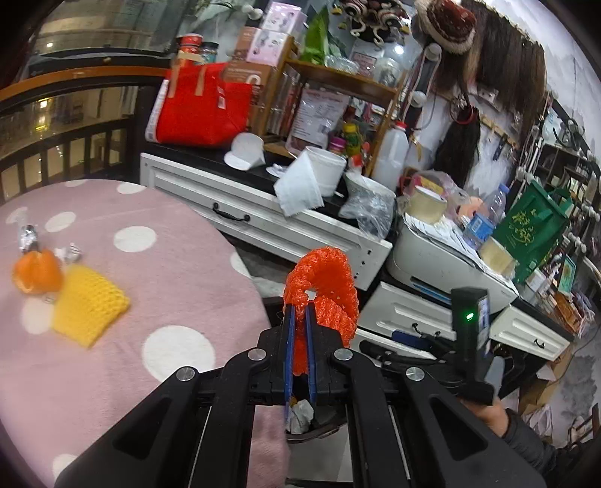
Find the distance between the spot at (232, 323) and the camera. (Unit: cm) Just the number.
23.0
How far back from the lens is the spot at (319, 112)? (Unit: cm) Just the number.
60.0
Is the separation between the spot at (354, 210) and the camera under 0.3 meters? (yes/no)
No
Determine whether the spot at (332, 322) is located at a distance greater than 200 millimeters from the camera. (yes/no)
No
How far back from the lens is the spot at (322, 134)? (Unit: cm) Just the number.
61.4
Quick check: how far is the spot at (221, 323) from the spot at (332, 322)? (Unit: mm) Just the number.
141
